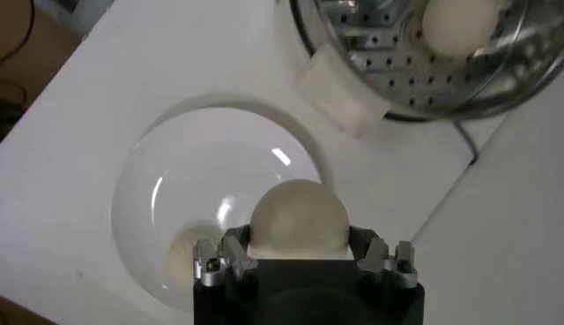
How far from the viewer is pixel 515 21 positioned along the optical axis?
1.088ft

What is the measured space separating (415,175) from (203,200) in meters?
0.36

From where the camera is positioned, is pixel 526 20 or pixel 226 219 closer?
pixel 526 20

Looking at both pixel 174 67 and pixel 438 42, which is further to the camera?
pixel 174 67

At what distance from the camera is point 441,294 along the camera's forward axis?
1.703 ft

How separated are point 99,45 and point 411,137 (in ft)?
1.62

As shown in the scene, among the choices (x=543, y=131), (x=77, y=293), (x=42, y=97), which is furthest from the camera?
(x=543, y=131)

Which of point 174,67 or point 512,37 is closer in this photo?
point 512,37

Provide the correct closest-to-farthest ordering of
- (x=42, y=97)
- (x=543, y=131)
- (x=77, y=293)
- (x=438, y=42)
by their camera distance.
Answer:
(x=438, y=42), (x=42, y=97), (x=77, y=293), (x=543, y=131)

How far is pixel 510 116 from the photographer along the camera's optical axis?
51.8 cm

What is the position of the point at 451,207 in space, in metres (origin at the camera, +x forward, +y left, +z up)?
(0.502, -0.291, -0.076)

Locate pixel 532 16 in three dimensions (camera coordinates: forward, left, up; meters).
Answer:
(0.320, -0.276, 0.164)

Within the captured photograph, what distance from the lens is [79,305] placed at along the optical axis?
43.5 cm

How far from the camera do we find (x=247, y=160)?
44.4 centimetres

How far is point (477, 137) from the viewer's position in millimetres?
510

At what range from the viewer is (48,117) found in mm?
394

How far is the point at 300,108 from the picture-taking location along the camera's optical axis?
0.45m

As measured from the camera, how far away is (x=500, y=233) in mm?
526

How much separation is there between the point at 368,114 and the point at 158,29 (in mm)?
326

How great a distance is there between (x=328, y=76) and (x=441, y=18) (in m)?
0.15

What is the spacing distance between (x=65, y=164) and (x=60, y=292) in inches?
7.62

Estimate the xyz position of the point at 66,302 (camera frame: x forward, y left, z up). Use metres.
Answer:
(0.431, 0.330, -0.208)
